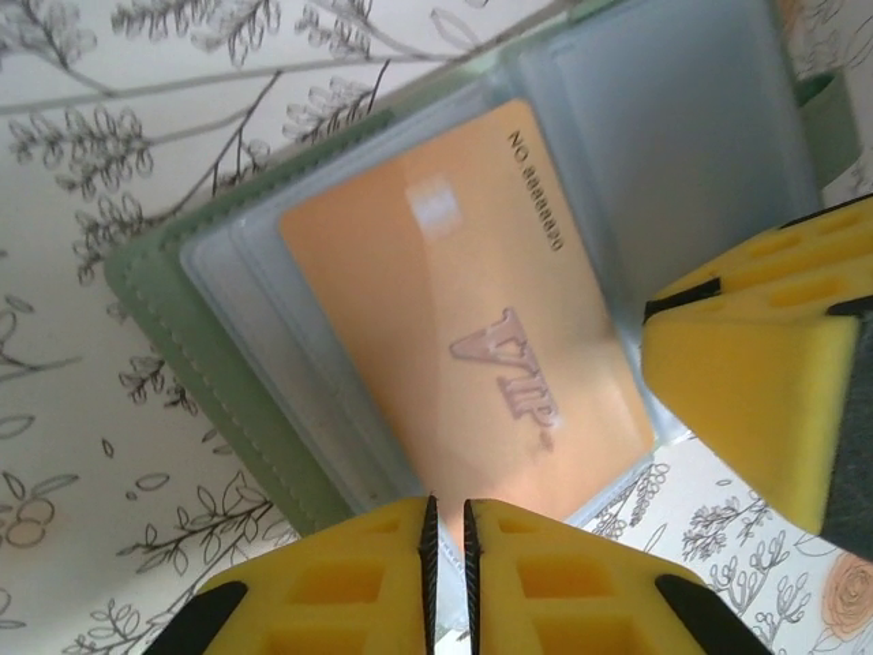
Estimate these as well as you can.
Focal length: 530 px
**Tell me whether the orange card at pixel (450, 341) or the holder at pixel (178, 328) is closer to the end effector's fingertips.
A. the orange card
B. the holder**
A

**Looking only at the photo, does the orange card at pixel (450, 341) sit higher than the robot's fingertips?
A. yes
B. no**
A

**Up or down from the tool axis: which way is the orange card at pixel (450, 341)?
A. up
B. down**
A

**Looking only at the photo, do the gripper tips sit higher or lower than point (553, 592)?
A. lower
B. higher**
B

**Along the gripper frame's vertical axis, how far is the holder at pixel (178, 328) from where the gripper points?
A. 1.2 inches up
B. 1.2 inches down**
A

